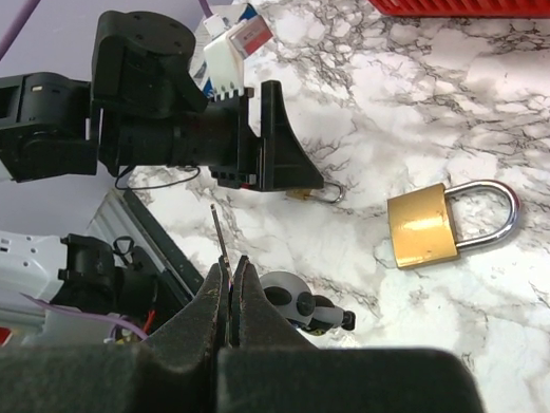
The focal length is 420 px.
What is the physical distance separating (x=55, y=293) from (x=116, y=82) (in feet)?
0.931

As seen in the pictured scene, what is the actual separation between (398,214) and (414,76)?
0.516 ft

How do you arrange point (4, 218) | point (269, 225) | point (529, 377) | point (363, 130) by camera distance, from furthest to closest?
point (4, 218) > point (269, 225) > point (363, 130) > point (529, 377)

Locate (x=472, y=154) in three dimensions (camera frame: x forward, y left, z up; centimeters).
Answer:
(36.6, -17.0, 4.4)

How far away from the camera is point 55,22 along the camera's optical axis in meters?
0.617

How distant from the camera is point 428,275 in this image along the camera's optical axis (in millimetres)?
354

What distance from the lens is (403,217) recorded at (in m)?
0.367

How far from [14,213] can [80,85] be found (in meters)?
0.492

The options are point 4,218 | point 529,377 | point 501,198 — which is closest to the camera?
point 529,377

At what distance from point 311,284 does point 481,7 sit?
29.9cm

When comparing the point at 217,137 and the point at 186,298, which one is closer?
the point at 217,137

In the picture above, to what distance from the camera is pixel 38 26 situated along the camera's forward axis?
0.606m

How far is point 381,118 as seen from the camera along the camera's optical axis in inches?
17.37

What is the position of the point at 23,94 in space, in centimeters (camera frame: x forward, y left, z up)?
(30.6, 19.1, 8.5)

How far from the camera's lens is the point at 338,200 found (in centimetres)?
43.9

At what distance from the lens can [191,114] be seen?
360mm

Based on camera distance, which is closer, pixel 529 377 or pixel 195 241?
pixel 529 377

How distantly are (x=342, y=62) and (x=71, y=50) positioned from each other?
1.423ft

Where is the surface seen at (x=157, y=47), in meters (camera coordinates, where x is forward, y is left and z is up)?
(0.288, 0.082, 0.111)

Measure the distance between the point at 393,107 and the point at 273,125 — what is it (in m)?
0.141

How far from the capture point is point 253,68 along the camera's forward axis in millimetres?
622

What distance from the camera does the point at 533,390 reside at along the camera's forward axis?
0.926 ft

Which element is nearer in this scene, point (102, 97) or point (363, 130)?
point (102, 97)
